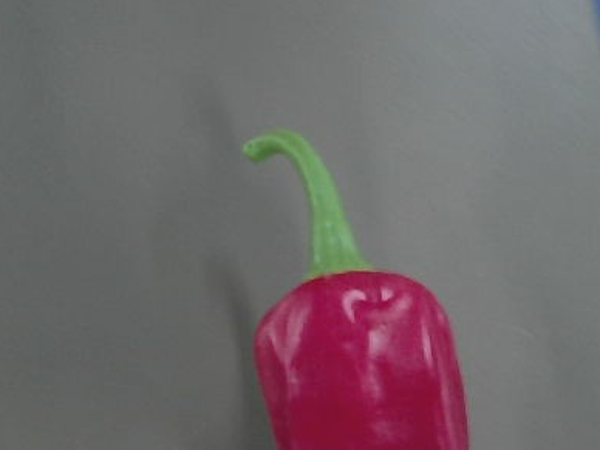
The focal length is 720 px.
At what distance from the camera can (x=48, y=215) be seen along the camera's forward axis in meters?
0.24

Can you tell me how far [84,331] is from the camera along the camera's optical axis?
0.753 feet

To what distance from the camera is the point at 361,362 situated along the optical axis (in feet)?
0.47

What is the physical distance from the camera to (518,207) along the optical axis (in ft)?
0.74

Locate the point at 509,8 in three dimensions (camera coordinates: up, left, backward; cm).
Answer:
(7.2, -6.9, -23.8)

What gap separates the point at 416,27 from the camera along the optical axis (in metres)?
0.24

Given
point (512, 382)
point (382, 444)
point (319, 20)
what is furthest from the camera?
point (319, 20)

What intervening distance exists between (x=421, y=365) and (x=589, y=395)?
0.333ft

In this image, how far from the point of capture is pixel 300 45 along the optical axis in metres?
0.24

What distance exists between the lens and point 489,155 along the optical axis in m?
0.23

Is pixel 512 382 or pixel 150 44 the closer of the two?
pixel 512 382

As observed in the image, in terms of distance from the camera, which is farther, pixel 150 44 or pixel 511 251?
pixel 150 44

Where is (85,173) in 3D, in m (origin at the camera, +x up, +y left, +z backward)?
(0.016, 0.069, -0.241)

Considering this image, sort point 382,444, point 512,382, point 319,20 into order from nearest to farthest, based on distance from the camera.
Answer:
point 382,444 < point 512,382 < point 319,20

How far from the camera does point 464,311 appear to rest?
0.22 meters

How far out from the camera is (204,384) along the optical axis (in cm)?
22.5

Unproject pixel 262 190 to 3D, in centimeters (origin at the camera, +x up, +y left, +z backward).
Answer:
(1.1, 1.2, -23.3)

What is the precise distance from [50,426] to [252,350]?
0.07 metres

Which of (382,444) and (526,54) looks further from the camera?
(526,54)

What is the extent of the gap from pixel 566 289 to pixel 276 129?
10.7 centimetres

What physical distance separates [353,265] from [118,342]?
0.319 feet

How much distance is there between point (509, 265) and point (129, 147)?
12.9 cm

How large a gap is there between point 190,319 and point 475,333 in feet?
0.29
